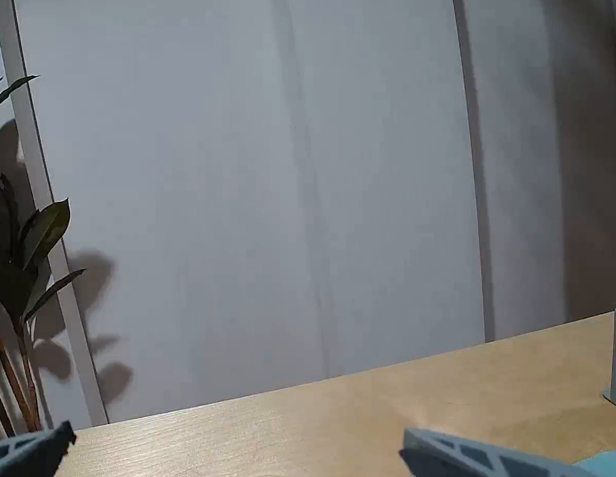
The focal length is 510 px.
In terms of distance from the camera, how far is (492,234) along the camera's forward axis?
1.876m

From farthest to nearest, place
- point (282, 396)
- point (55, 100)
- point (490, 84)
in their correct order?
point (490, 84) > point (55, 100) > point (282, 396)

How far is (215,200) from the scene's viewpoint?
1.624 metres

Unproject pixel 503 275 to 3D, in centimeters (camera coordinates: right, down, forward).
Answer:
(72.5, 12.7, 190.2)

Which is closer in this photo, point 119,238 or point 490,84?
point 119,238

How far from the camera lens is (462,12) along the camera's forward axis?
1769 millimetres

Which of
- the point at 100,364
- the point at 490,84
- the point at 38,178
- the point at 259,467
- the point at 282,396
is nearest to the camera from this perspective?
the point at 259,467

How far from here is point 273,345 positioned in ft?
5.627

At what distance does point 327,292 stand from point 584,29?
1381 mm

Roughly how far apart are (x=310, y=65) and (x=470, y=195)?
0.636 metres

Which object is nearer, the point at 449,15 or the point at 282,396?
the point at 282,396

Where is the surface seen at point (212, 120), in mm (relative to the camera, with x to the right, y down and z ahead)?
(-294, -380, 1595)

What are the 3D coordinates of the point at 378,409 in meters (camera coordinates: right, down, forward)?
(0.072, 0.166, 0.488)

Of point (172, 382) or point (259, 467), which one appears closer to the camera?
point (259, 467)

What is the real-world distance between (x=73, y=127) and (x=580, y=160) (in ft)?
5.886

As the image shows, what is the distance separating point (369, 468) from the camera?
395 millimetres

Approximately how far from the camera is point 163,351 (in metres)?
1.639

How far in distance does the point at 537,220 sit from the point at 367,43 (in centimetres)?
92.7

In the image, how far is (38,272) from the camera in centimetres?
133.5

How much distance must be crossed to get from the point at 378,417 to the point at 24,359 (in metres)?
1.200

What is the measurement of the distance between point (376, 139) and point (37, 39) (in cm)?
107.5

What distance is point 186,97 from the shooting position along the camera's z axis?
1.571 metres

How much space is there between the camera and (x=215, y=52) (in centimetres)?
157.7
